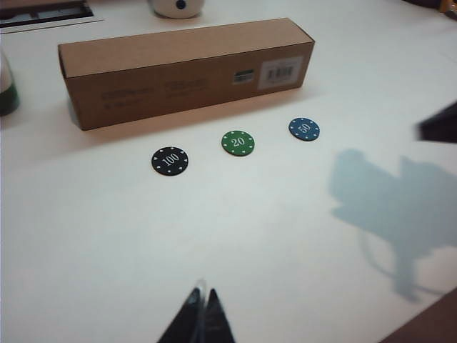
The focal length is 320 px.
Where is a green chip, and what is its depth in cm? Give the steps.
Location: (237, 142)
Edge pixels: (221, 143), (253, 143)
Size in pixels = 253 - 221 = 32 px
Physical size ≈ 3.7 cm
Distance = focal length * physical size / size in pixels = 320 * 3.7 / 32 = 37.0 cm
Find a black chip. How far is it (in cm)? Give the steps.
Location: (170, 161)
Edge pixels: (151, 161), (188, 161)
Size in pixels = 188 - 151 = 37 px
Physical size ≈ 3.8 cm
Distance = focal length * physical size / size in pixels = 320 * 3.8 / 37 = 32.9 cm
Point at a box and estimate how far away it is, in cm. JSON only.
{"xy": [133, 78], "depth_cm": 33.8}
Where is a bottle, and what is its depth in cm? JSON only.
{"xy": [8, 93], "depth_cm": 34.8}
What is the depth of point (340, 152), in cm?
38.3
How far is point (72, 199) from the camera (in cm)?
30.5
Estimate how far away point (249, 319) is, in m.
0.26
